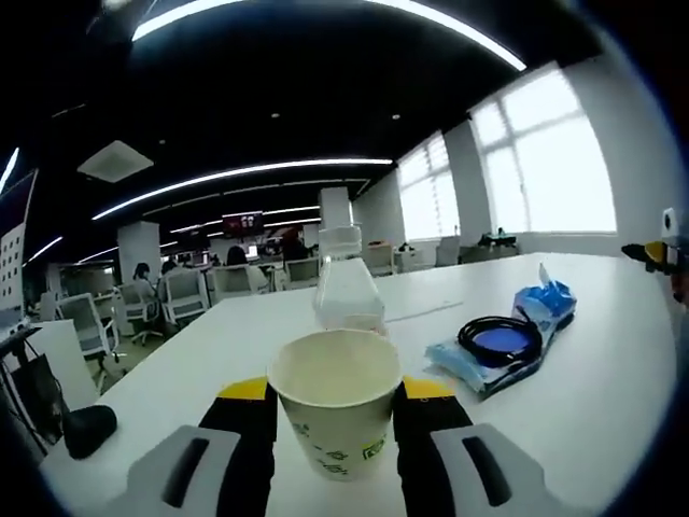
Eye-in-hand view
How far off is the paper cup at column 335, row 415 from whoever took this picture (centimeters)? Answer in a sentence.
The estimated depth of the paper cup at column 335, row 415 from the camera is 7.6 cm.

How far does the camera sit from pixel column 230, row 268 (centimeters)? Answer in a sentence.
Along the camera's viewing axis, pixel column 230, row 268 is 226.6 cm out.

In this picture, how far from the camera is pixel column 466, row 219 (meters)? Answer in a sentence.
The camera is separated from pixel column 466, row 219 by 2.906 m.

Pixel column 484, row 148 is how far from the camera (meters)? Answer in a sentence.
The distance from the camera to pixel column 484, row 148 is 2.292 m.

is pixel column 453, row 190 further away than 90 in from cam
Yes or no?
Yes.

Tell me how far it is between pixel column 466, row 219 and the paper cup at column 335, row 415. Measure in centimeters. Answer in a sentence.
The segment joining pixel column 466, row 219 and the paper cup at column 335, row 415 has a length of 345.8 cm.

